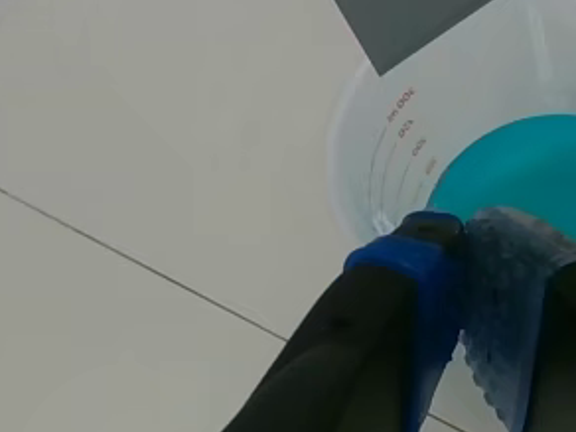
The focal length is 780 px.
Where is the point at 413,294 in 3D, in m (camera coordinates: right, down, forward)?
(0.016, 0.010, 0.100)

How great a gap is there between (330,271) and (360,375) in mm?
218

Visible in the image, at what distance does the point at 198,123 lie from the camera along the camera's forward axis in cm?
36.0

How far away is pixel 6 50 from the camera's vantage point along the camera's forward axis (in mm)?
447

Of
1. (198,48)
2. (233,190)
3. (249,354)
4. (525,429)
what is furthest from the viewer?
(198,48)

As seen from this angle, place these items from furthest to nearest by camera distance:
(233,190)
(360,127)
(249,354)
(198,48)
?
(198,48), (233,190), (249,354), (360,127)

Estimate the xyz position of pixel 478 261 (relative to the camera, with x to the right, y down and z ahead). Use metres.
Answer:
(0.029, 0.007, 0.115)

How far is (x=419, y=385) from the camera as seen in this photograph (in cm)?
10.7

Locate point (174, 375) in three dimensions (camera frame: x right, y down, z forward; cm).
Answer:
(-4.4, 6.3, 31.5)

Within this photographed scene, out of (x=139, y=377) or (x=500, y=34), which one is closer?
(x=500, y=34)

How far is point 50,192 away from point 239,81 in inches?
4.23

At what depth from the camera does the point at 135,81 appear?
0.390 meters

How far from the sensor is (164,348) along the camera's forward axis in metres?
0.322

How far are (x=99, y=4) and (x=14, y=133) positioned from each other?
8.0 cm

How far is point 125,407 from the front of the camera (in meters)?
0.321

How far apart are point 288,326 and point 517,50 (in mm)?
133

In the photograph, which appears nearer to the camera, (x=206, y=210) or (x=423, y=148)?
(x=423, y=148)

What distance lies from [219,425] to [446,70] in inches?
6.14

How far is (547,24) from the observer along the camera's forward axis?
0.740ft

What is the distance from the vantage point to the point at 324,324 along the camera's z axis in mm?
92

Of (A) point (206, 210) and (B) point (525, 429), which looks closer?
(B) point (525, 429)

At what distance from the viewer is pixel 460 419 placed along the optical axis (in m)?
0.254
